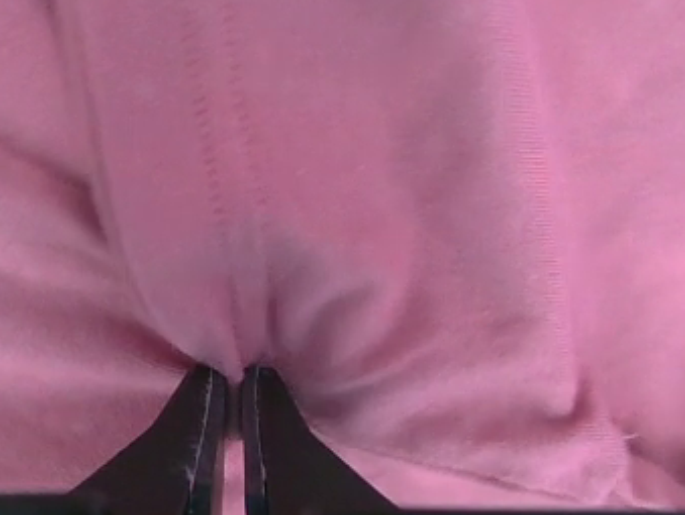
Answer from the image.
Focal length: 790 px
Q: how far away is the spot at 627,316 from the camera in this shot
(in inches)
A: 6.4
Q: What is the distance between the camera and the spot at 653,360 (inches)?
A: 6.5
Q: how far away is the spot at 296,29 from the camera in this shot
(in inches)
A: 5.1
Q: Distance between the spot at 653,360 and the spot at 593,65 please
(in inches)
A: 2.4
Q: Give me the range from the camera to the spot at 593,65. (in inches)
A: 5.6
